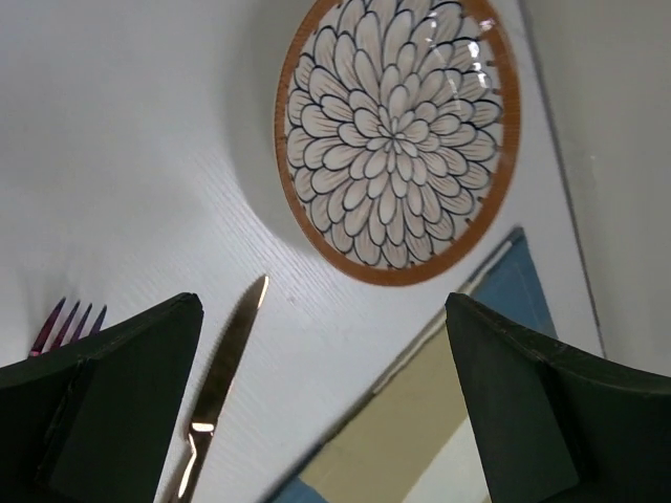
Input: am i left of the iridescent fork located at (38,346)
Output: no
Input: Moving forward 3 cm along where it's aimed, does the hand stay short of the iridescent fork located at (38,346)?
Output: no
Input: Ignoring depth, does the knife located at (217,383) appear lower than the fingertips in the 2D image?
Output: yes
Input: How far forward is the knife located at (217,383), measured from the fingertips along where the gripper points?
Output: 2.5 cm
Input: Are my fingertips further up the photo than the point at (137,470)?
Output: yes
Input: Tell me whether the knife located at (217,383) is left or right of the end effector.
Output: left
